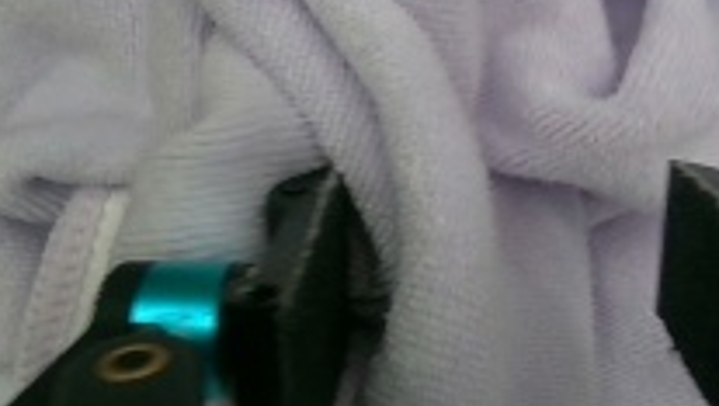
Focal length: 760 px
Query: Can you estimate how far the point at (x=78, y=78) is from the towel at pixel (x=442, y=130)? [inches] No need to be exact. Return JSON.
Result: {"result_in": 3}
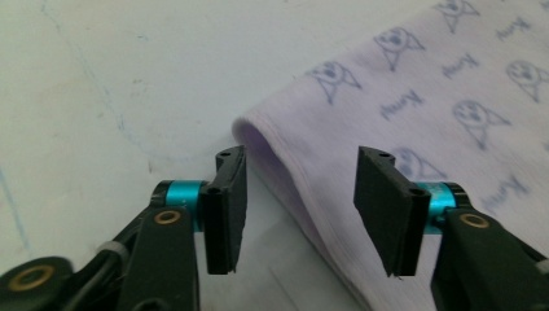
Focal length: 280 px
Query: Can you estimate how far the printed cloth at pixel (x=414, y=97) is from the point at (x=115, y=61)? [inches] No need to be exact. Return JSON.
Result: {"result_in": 6}
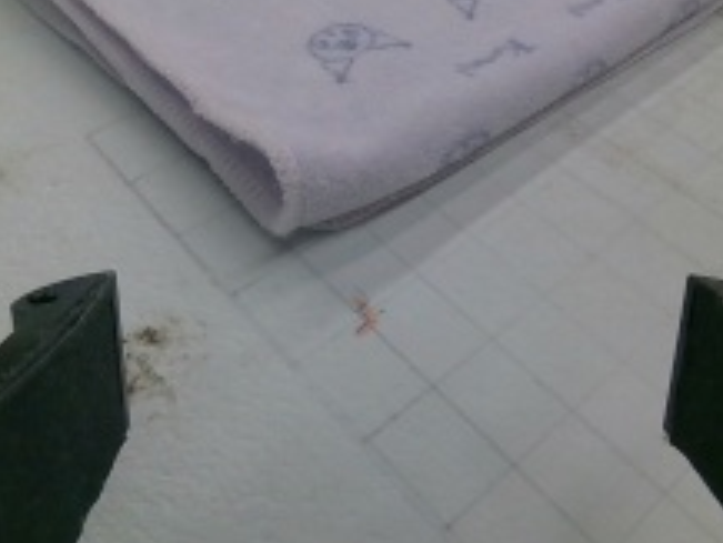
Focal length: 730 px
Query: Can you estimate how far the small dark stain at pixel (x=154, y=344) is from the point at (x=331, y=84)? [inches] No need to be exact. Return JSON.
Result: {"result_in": 3}
